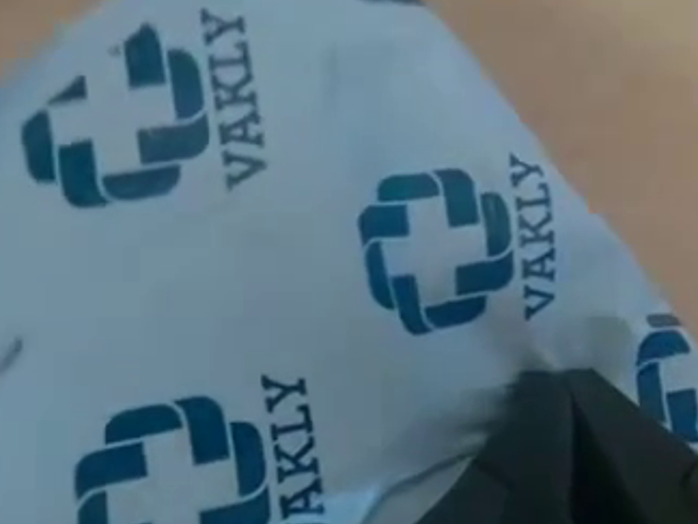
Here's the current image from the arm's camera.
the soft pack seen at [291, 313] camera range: 4.0 inches
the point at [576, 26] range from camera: 5.0 inches
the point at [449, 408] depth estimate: 4.0 inches
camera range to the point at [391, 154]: 4.1 inches
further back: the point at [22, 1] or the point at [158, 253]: the point at [22, 1]
